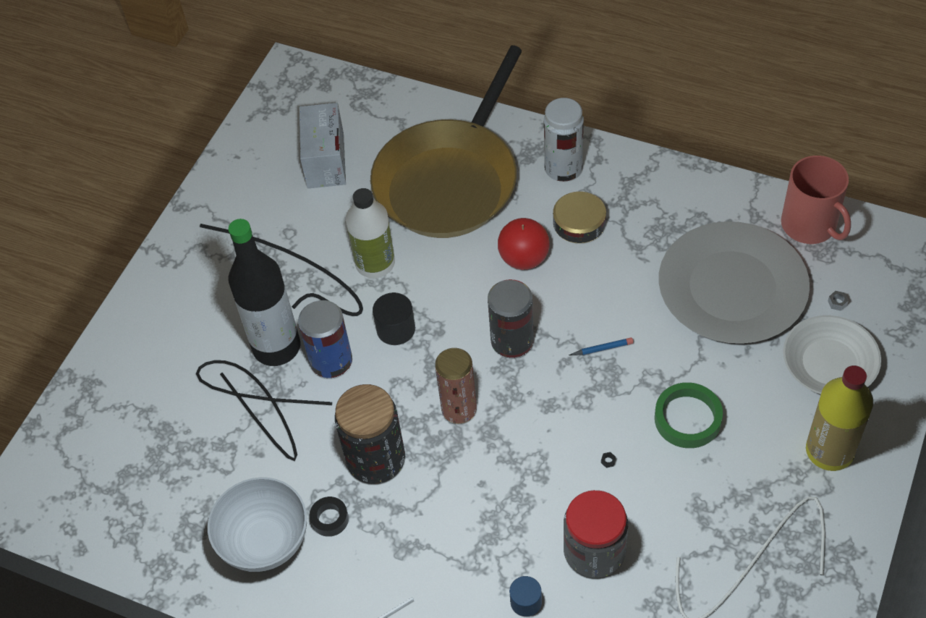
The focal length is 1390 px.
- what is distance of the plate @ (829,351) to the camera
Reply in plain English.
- Along the camera's viewing axis, the plate @ (829,351) is 209 cm out.
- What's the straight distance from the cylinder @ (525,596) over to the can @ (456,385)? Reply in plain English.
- The cylinder @ (525,596) and the can @ (456,385) are 31 cm apart.
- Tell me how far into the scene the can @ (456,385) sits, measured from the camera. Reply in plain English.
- The can @ (456,385) sits 197 cm from the camera.
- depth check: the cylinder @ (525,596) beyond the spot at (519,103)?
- No.
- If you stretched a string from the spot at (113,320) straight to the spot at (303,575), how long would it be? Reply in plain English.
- The actual distance between the spot at (113,320) and the spot at (303,575) is close to 55 cm.
